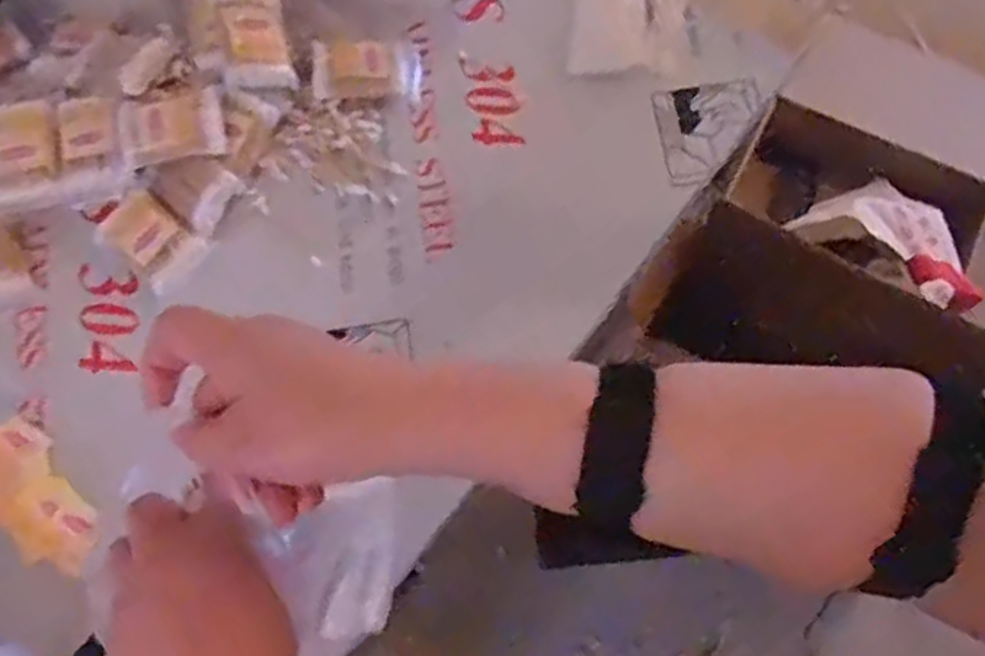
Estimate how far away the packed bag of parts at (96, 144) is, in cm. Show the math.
Edge pixels: (91, 96), (91, 191)
Physical size ≈ 7.3 cm
Size in the image = 191 - 96 = 95 px
Focal length ≈ 860 px
Depth = focal length * physical size / size in the image = 860 * 7.3 / 95 = 66.1 cm
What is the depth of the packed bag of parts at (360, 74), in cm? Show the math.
Edge pixels: (312, 70), (421, 70)
Physical size ≈ 8.9 cm
Size in the image = 421 - 312 = 109 px
Depth = focal length * physical size / size in the image = 860 * 8.9 / 109 = 70.2 cm
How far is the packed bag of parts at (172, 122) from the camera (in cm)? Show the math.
Edge pixels: (119, 137), (224, 120)
Physical size ≈ 8.1 cm
Size in the image = sqrt((224 - 119)^2 + (137 - 120)^2) = 106 px
Depth = focal length * physical size / size in the image = 860 * 8.1 / 106 = 65.7 cm
